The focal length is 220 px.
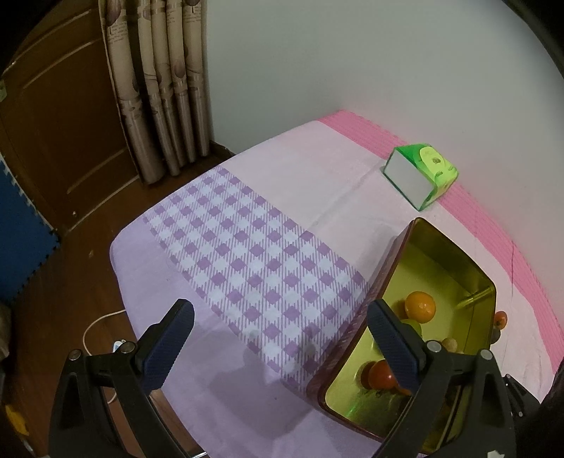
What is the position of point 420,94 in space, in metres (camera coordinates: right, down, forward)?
(0.308, -0.315, 0.323)

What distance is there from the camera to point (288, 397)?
0.510 ft

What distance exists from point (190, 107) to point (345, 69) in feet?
2.351

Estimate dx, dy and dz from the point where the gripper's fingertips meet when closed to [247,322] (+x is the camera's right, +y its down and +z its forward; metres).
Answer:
(-0.030, 0.044, 0.061)

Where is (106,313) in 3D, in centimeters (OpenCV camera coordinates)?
(-69.1, 29.6, 61.5)

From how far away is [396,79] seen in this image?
33.6cm

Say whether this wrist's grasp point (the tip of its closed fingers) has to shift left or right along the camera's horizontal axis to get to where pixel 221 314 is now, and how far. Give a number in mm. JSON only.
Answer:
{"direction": "left", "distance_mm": 56}

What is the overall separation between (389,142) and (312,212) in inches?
12.27

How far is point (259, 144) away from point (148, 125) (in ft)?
2.339

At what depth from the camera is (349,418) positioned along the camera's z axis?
5.72 inches

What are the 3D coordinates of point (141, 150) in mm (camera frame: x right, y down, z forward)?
(-599, -379, 736)

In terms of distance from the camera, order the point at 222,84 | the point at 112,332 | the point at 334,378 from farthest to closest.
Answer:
the point at 222,84, the point at 112,332, the point at 334,378

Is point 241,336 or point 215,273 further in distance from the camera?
point 215,273

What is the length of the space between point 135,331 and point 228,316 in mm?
100

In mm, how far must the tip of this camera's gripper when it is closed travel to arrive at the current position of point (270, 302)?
79

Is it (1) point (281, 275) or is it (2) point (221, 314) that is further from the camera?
(1) point (281, 275)

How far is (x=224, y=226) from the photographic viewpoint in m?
0.246

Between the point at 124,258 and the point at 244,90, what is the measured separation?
2.388ft

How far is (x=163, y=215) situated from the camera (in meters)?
0.243

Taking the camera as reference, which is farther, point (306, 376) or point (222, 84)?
point (222, 84)

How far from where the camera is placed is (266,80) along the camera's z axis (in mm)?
572

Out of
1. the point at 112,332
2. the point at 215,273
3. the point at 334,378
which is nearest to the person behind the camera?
the point at 334,378

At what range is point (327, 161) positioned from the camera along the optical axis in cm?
33.3

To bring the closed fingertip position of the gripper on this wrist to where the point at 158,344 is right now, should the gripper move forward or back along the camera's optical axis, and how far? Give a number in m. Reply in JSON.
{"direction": "back", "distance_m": 0.063}

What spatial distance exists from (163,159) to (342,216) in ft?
3.145

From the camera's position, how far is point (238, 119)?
78.4 cm

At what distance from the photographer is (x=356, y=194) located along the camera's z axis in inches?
11.75
